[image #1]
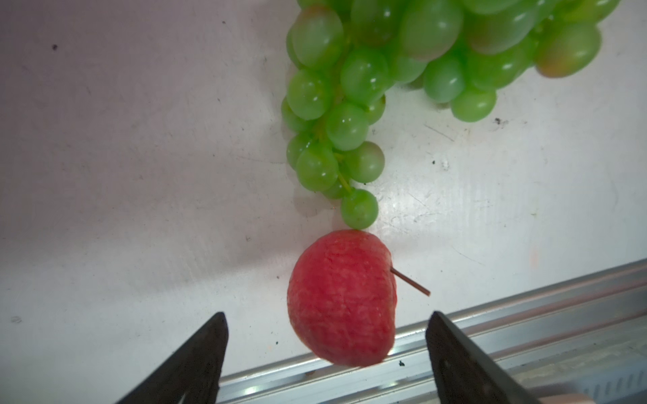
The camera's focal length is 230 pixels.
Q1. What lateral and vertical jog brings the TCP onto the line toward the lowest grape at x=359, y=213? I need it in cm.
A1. 1.7cm right, 3.3cm up

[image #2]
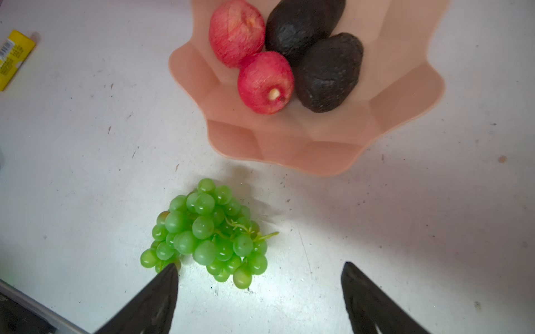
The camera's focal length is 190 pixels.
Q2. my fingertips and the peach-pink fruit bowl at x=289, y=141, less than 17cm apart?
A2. yes

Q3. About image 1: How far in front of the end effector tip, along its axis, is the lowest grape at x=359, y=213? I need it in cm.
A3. 3.2cm

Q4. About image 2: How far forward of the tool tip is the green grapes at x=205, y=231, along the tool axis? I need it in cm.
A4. 5.7cm

